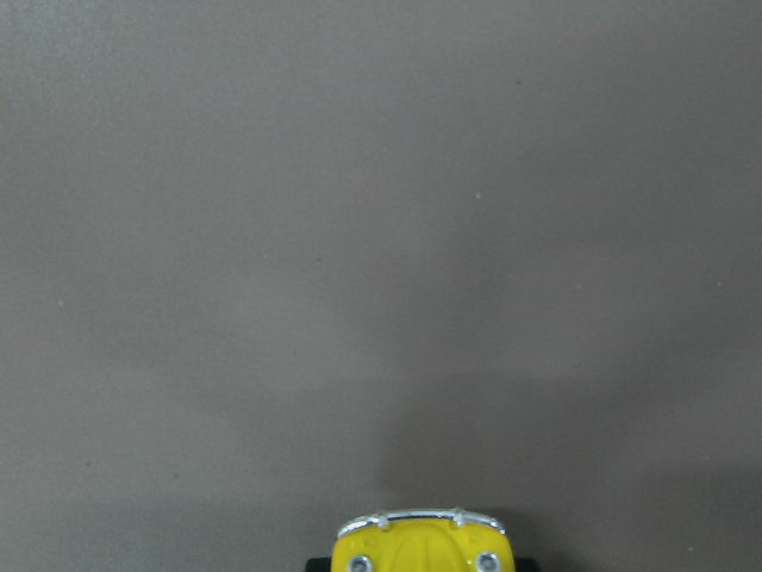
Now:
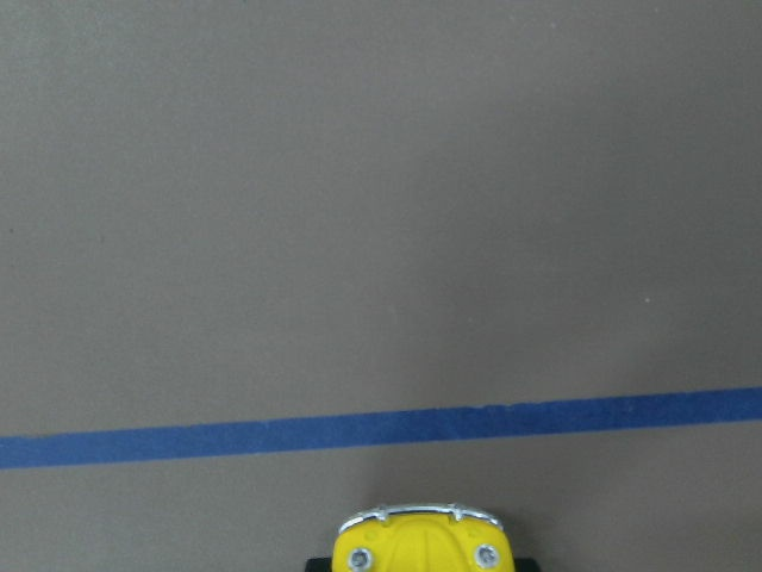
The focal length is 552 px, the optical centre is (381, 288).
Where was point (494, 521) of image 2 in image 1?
moved
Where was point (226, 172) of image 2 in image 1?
[291, 418]
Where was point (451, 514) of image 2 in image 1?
moved
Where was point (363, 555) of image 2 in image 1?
moved
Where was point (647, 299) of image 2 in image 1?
[693, 548]
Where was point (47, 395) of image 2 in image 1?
out of view
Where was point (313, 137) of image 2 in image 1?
[377, 388]
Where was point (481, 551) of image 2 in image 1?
moved
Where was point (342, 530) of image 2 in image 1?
moved
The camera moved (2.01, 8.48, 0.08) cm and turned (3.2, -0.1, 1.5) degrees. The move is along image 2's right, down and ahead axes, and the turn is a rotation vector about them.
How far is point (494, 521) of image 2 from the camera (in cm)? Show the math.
Same point in image 1: it moved, so can't triangulate
Estimated depth ≈ 14.3 cm
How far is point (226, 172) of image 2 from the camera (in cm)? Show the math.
Same point in image 1: (291, 418)
Lens distortion: small
With the camera's turn undone = (291, 418) rotated by (-3.2, 0.1, -1.5) degrees = (295, 453)
Parallax in y = 453 - 172 = 281 px
Pixels from centre = 453 - 288 = 165 px
Depth = (focal length · move down - pixels from centre · move ahead) / parallax = (552 · 8.48 - 165 · 0.08) / 281 = (4680.96 - 13.2) / 281 = 4667.76 / 281 = 16.6 cm
